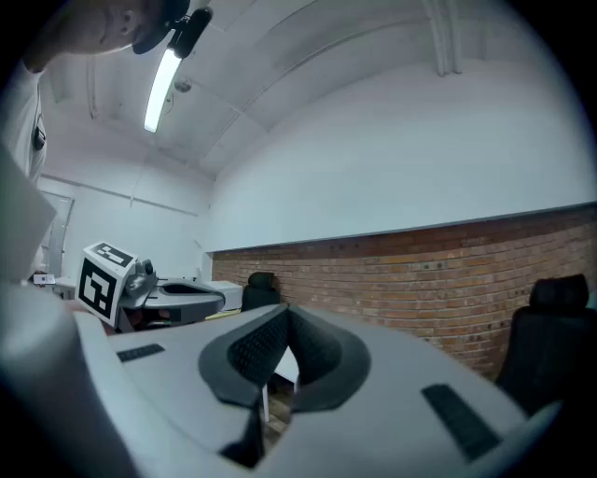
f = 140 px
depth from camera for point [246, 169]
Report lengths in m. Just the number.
1.73
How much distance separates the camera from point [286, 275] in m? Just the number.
1.25
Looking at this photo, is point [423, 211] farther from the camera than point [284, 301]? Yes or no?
no
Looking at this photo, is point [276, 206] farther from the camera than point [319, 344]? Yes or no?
yes
